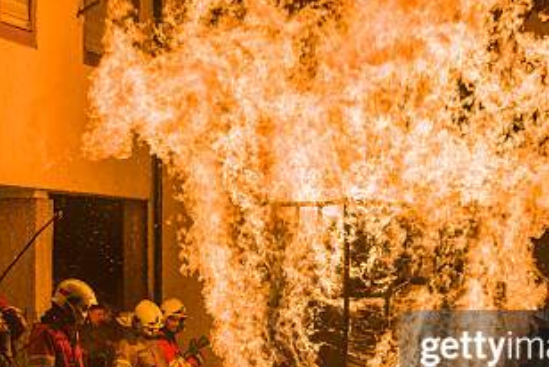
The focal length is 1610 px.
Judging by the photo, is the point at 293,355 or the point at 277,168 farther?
the point at 277,168

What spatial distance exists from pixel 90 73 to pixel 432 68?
418 cm

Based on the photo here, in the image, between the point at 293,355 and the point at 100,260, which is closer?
the point at 293,355

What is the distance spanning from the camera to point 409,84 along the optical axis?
1956cm

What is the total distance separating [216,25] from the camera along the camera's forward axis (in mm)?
20194

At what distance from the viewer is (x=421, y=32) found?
1922cm

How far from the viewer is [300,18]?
65.8 ft

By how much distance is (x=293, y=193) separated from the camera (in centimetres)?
1907

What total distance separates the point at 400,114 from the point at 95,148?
3676 mm

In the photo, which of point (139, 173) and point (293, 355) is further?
point (139, 173)

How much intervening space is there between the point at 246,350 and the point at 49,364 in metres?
3.10

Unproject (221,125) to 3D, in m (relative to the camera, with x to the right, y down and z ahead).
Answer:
(-0.65, -0.71, 19.85)

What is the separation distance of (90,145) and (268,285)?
2.87 m

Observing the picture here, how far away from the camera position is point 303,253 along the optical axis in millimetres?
16950

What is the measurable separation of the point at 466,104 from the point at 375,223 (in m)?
4.49

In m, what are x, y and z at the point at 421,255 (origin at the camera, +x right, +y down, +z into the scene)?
(1.56, 0.77, 17.07)

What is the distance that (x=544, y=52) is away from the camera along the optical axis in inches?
789

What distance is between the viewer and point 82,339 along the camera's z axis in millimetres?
15285

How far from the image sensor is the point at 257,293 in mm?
18659

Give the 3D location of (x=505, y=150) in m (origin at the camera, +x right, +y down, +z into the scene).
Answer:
(2.89, -0.41, 20.12)

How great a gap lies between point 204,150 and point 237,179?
594mm
